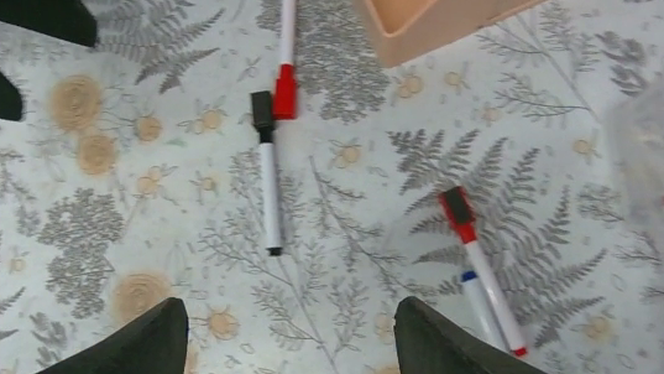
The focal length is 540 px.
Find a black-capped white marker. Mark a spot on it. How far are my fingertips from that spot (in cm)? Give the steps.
Where the fingertips would meet: pixel (290, 310), depth ≈ 14.9 cm
Black-capped white marker: pixel (263, 123), depth ≈ 33.5 cm
Forward = object depth − fingertip depth = 33.5 − 14.9 = 18.6 cm
Right of the fingertips ≈ -1.8 cm
Down from the fingertips ≈ -9.4 cm
Total distance = √(forward² + right² + down²) = √(18.6² + (-1.8)² + (-9.4)²) = 20.9 cm
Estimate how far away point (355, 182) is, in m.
0.337
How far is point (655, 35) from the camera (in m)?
0.324
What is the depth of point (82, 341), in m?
0.347
